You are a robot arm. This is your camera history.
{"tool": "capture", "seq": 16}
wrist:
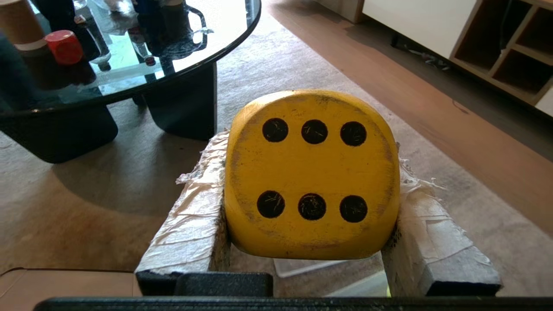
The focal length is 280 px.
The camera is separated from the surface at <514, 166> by 972 mm.
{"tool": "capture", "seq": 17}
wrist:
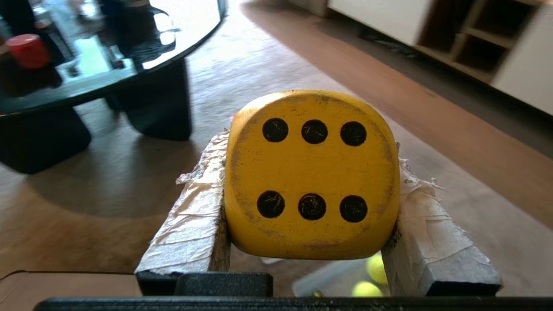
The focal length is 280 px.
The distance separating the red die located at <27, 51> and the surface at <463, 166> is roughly 1238 mm.
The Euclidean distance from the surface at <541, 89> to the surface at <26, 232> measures 1732 mm.
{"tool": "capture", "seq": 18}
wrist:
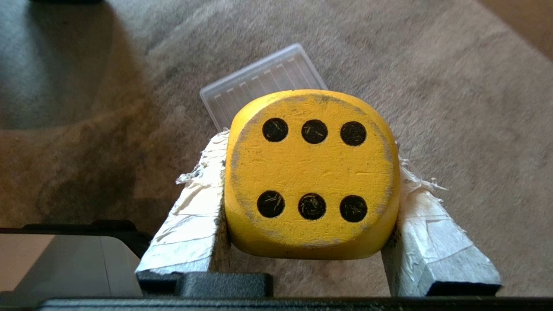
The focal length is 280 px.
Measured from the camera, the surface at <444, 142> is 648 mm away.
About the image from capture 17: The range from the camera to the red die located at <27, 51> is 527 mm.
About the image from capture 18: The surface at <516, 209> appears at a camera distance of 622 mm.
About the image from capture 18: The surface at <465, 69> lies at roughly 680 mm from the camera.
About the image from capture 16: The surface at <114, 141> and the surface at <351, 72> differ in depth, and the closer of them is the surface at <114, 141>.
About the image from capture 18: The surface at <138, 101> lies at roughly 672 mm from the camera.
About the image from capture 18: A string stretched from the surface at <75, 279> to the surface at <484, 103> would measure 878 mm.
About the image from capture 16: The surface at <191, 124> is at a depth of 981 mm.
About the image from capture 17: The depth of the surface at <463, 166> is 964 mm.
